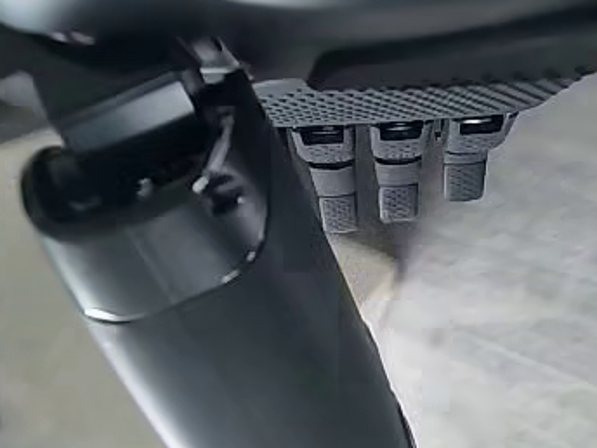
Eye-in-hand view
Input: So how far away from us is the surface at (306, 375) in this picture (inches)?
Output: 2.4 inches
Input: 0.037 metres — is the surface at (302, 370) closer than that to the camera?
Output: no
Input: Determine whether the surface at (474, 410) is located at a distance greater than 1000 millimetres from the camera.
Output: no
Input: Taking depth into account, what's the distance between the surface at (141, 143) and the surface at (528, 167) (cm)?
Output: 63.4 centimetres
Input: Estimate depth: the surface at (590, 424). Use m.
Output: 0.697 metres
